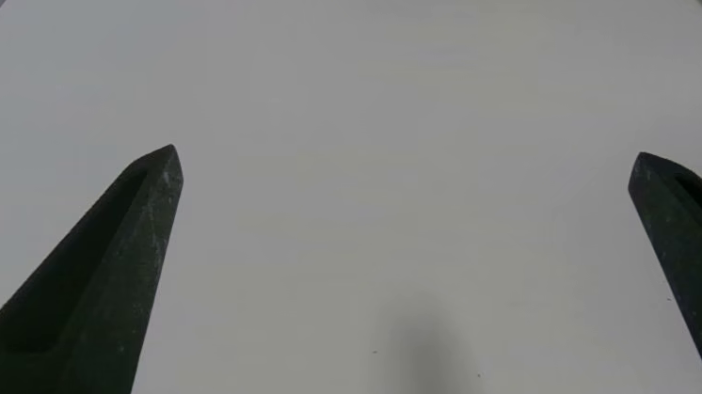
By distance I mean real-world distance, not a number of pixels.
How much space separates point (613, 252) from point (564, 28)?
0.492 feet

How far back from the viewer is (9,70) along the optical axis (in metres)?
0.330

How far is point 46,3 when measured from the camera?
0.381 meters

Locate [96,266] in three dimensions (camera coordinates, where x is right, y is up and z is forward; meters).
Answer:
(-0.037, -0.010, 0.088)

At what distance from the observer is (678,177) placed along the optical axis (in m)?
0.109

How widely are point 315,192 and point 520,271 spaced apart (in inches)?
3.39

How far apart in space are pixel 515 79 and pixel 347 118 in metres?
0.083

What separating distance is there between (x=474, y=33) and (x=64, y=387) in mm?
289

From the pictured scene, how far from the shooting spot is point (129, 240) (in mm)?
95

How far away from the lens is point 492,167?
0.248m

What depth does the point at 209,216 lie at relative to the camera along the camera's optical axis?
0.242 metres

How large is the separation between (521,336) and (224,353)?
0.096 m

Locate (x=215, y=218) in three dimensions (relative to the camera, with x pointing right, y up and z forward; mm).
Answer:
(-54, -8, 241)

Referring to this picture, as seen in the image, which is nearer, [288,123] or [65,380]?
[65,380]

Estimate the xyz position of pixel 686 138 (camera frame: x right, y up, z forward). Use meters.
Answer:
(0.141, 0.025, 0.252)

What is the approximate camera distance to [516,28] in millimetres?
319

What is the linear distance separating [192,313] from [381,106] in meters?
0.129

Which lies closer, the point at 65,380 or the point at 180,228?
the point at 65,380

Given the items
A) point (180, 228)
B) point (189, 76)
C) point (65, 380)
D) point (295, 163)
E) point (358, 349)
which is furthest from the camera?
point (189, 76)

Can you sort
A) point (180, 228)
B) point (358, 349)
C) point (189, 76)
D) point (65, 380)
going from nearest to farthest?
point (65, 380) → point (358, 349) → point (180, 228) → point (189, 76)

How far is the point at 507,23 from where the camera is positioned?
0.325 m

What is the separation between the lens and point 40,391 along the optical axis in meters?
0.069

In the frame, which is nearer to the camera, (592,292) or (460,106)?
(592,292)
